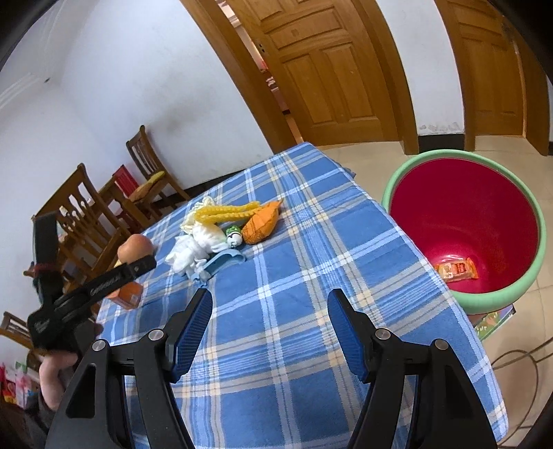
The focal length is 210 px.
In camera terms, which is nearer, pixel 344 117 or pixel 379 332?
pixel 379 332

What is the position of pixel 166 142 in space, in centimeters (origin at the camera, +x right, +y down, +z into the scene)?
(-92.4, -82.6, 158.2)

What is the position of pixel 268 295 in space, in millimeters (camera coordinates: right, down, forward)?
(-3, 58, 204)

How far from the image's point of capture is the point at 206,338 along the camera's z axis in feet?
0.65

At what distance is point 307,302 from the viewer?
0.18 metres

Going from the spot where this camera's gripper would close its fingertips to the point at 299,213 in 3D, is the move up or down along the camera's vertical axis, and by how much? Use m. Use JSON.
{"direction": "up", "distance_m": 0.065}

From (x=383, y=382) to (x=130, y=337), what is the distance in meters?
0.34

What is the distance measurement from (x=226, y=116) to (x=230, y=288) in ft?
4.62

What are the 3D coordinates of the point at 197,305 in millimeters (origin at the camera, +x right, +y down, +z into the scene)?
(-35, 33, 94)

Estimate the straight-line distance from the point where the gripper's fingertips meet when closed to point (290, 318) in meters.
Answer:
0.06

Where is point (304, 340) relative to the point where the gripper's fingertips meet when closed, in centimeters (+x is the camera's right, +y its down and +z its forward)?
(2.5, 4.8, 2.9)

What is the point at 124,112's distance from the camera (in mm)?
1366

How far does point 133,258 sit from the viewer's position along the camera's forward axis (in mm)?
339

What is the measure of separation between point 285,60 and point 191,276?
1.58 metres

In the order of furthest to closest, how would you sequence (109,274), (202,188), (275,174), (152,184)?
(202,188) → (152,184) → (275,174) → (109,274)

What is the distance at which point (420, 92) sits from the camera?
0.76 meters

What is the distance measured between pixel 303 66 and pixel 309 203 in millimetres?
1431

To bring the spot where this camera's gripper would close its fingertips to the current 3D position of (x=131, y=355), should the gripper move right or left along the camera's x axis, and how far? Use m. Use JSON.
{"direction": "left", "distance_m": 0.057}

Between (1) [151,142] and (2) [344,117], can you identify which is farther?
(1) [151,142]

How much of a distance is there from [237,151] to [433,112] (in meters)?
1.39

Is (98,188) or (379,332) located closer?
(379,332)

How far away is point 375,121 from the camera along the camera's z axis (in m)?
1.20

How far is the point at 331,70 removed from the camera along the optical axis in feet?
3.50

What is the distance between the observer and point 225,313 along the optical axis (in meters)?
0.21

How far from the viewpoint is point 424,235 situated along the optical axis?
33.6 cm

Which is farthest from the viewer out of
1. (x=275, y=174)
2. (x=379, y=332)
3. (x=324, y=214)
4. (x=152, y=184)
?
(x=152, y=184)

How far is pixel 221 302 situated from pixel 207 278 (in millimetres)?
46
